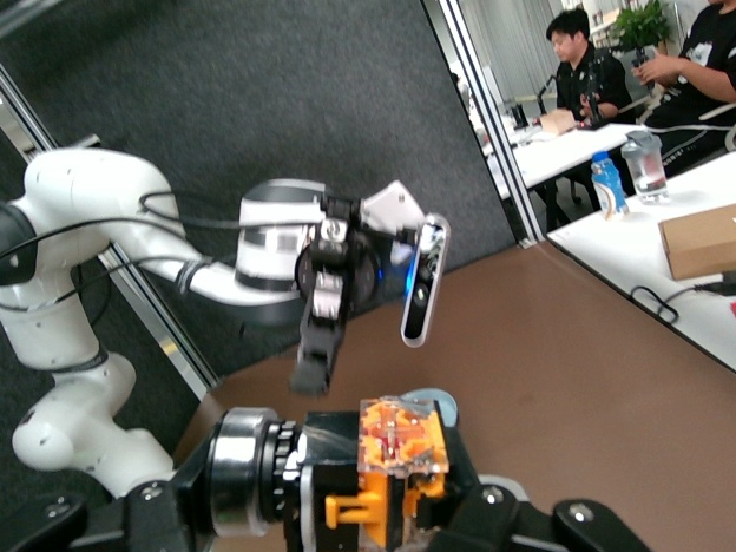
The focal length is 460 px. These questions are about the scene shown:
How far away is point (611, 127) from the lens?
2152 mm

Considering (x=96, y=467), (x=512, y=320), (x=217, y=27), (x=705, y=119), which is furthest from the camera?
(x=705, y=119)

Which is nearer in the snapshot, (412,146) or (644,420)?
(644,420)

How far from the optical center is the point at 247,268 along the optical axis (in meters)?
0.437

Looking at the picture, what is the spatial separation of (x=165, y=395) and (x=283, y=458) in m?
1.443

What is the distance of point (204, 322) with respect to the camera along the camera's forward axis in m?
1.554

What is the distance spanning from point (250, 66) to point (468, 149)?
678mm

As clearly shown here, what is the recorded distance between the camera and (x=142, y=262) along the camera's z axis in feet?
1.707

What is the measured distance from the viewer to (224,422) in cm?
13.6

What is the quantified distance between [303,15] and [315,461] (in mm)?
1392

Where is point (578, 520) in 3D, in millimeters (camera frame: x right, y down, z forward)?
(46, 54, 99)

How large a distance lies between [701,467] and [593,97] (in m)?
2.166

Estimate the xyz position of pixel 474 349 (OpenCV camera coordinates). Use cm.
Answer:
(24.3, 16.8, 103.6)

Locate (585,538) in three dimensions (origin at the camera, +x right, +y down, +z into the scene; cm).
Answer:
(4.5, 5.5, 9.4)

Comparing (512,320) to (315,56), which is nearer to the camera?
(512,320)

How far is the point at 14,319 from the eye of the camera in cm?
67.2

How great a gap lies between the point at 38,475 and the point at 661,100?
3.031m

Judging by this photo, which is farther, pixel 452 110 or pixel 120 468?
pixel 452 110

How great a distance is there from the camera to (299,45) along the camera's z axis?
128.8 cm

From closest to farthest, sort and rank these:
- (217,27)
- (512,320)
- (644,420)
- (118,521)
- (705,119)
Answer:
(118,521), (644,420), (512,320), (217,27), (705,119)

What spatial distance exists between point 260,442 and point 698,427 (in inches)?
28.09

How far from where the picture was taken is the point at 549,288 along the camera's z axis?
1.126 meters

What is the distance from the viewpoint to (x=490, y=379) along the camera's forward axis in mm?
918
